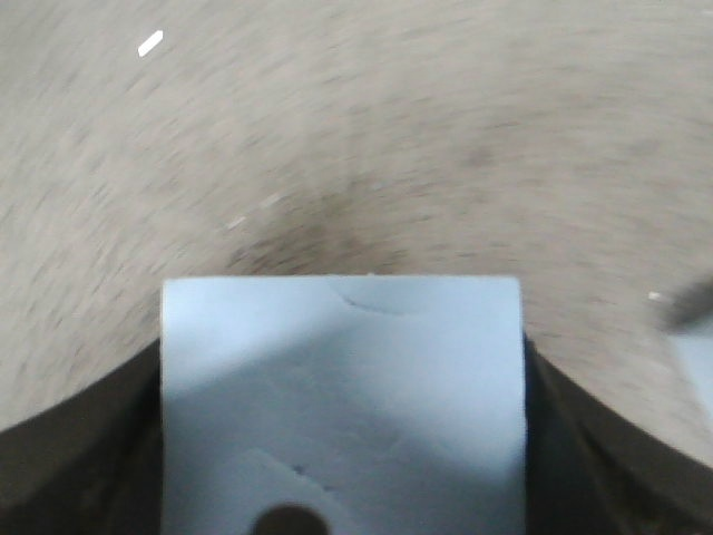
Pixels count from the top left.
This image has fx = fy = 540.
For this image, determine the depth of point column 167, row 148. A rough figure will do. 23 centimetres
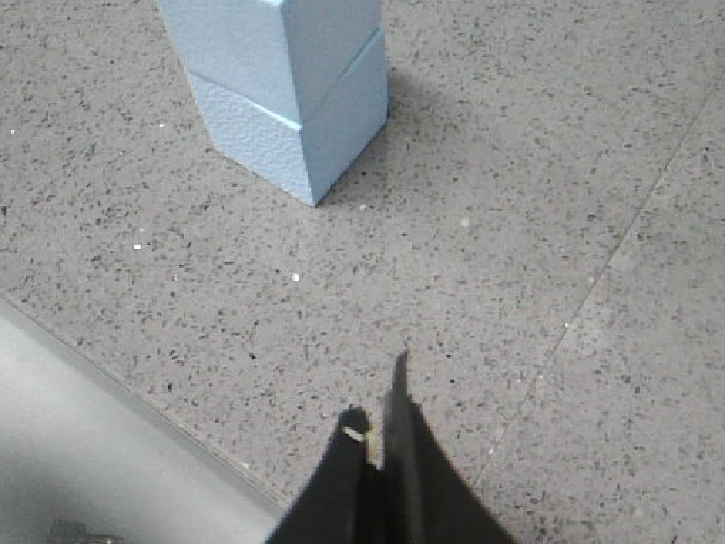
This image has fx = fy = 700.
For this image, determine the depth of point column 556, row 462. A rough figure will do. 27 centimetres
